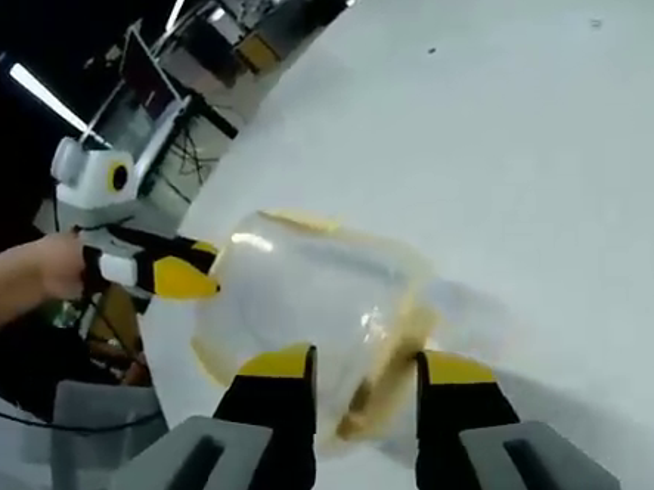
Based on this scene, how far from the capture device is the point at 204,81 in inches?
187.55

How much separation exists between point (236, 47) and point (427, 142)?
553.0cm

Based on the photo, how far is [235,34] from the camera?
15.192 feet

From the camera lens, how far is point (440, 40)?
325 mm

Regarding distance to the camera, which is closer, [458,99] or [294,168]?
[458,99]

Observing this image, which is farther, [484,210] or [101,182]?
[101,182]

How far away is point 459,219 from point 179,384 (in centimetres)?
38.2

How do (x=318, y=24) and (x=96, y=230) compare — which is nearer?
(x=96, y=230)

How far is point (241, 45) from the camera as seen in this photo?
433.5 centimetres

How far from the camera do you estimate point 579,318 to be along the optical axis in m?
0.119

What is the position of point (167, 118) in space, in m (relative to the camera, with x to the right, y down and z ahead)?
(-0.451, -0.332, 0.736)

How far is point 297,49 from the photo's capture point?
418.3 centimetres

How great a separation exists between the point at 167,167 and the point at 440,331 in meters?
1.061

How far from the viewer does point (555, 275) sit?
13.7cm

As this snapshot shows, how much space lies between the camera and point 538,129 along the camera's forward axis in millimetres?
180

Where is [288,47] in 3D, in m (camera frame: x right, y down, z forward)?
(-0.718, -3.201, 4.400)

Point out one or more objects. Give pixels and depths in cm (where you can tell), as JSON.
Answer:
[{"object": "yellow latch", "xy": [383, 372], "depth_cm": 11.0}, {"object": "container", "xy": [313, 291]}]

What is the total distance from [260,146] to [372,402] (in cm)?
50.1
